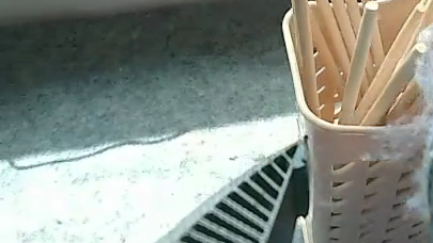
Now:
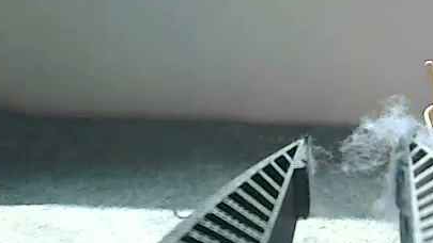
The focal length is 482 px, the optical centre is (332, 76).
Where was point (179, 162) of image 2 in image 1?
[4, 92]
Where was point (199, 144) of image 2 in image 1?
[27, 61]
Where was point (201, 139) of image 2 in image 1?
[29, 53]
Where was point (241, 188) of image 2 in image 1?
on the gripper
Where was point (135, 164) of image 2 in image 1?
out of view
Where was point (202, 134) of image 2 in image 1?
[30, 47]
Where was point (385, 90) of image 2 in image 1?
out of view
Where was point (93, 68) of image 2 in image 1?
out of view
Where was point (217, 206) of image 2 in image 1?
on the gripper
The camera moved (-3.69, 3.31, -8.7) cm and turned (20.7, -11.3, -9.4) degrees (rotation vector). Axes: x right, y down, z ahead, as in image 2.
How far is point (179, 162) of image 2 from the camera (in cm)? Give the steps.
In image 1: (4, 92)
Lens distortion: small
Without the rotation = (4, 92) rotated by (-20.7, 11.3, 9.4) degrees = (102, 218)
Shift in x = 102 - 179 = -77 px
Pixels from centre = 102 - 332 = -230 px
Depth = (focal length * move right - pixels from centre * move ahead) / shift = (482 * (-3.69) - (-230) * (-8.7)) / (-77) = (-1778.58 - 2001) / (-77) = -3779.58 / (-77) = 49.1 cm
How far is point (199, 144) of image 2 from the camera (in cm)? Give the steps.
In image 1: (27, 61)
Lens distortion: small
Without the rotation = (27, 61) rotated by (-20.7, 11.3, 9.4) degrees = (131, 193)
Shift in x = 131 - 199 = -68 px
Pixels from centre = 131 - 332 = -201 px
Depth = (focal length * move right - pixels from centre * move ahead) / shift = (482 * (-3.69) - (-201) * (-8.7)) / (-68) = (-1778.58 - 1748.7) / (-68) = -3527.28 / (-68) = 51.9 cm
